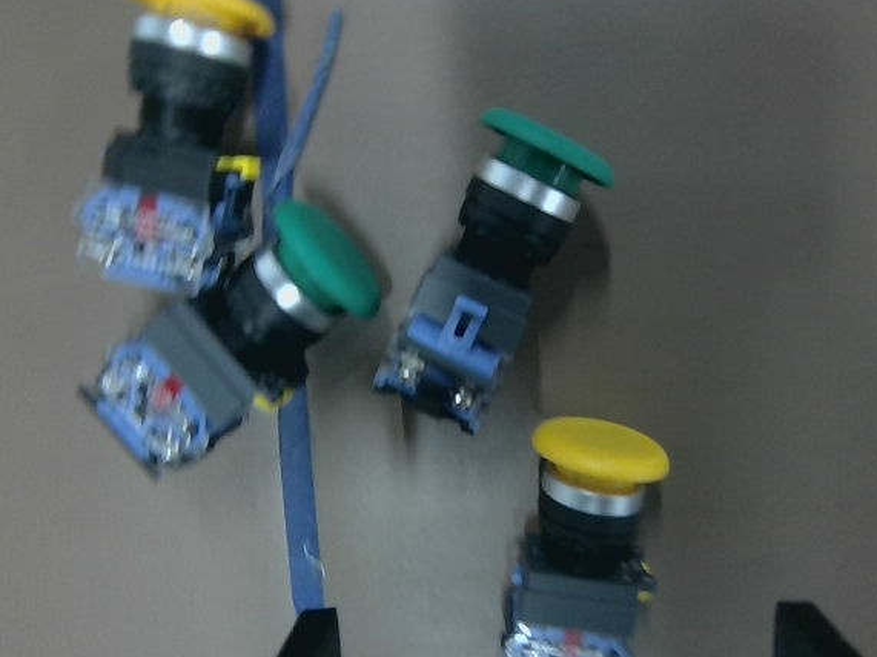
Prompt: In this picture, how far from the camera is the green button at 323,260?
Response: 17.7 centimeters

Prompt: The green button at 323,260: lateral and vertical shift needed to align the TCP?
Response: 5.5 centimeters left / 8.2 centimeters up

